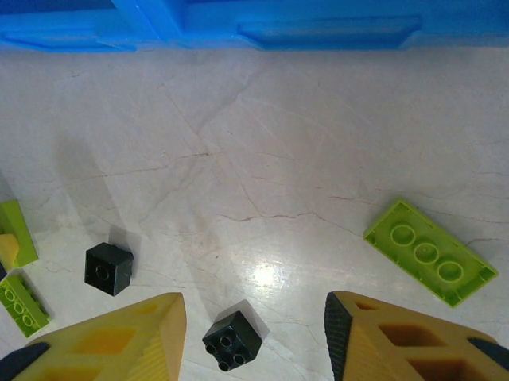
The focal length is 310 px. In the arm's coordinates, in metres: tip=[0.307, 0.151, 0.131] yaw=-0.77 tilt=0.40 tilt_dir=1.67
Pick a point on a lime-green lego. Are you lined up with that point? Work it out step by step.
Lime-green lego: pixel (403, 234)
Where the gripper would land: (311, 209)
Error right in the image ≈ 0.054 m
Error up in the image ≈ -0.009 m
Image right, in the arm's axes = (cos(yaw), sin(yaw)) = (cos(-0.77), sin(-0.77)) = (0.718, -0.696)
Image up, in the arm's axes = (-sin(yaw), cos(yaw)) = (0.696, 0.718)
Move = error right × image right + error up × image up = 0.054 × (0.718, -0.696) + (-0.009) × (0.696, 0.718) = (0.033, -0.044) m
Goal = tip + move = (0.307, 0.151) + (0.033, -0.044) = (0.340, 0.107) m
Length of the move = √(0.033² + (-0.044)²) = 0.055 m
Lined up (within 0.02 m)? 0.055 ≥ 0.02, so no
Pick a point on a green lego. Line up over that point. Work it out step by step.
Green lego: pixel (13, 225)
Where the gripper would land: (311, 209)
Error right in the image ≈ -0.281 m
Error up in the image ≈ -0.036 m
Image right, in the arm's axes = (cos(yaw), sin(yaw)) = (cos(-0.77), sin(-0.77)) = (0.718, -0.696)
Image up, in the arm's axes = (-sin(yaw), cos(yaw)) = (0.696, 0.718)
Move = error right × image right + error up × image up = -0.281 × (0.718, -0.696) + (-0.036) × (0.696, 0.718) = (-0.227, 0.170) m
Goal = tip + move = (0.307, 0.151) + (-0.227, 0.170) = (0.080, 0.321) m
Length of the move = √((-0.227)² + 0.170²) = 0.284 m
Already lined up (within 0.02 m)? 0.284 ≥ 0.02, so no
